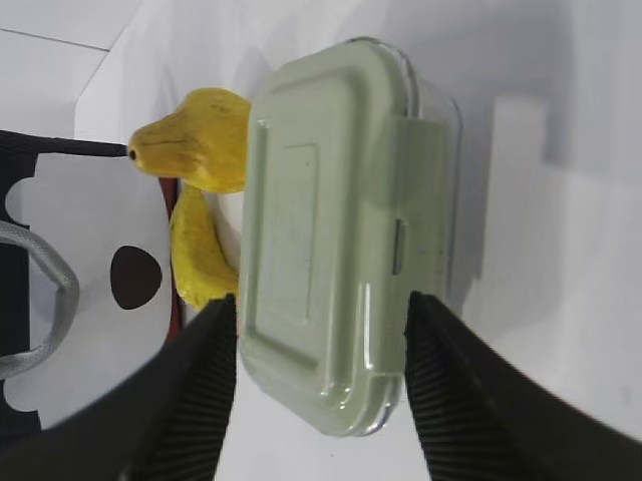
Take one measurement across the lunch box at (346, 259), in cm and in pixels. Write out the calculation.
True span ≈ 14.0 cm
Edge pixels: (334, 435), (362, 37)
Span in the image = √((362 - 334)² + (435 - 37)²) = 399 px
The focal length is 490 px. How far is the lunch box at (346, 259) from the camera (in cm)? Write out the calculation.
Distance from the camera = focal length × true span / span in the image = 490 × 14.0 / 399 = 17.2 cm
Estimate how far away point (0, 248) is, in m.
0.368
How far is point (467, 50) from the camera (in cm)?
20.0
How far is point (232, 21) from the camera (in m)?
0.383
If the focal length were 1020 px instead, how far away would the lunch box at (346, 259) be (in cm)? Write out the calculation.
Distance from the camera = focal length × true span / span in the image = 1020 × 14.0 / 399 = 35.8 cm
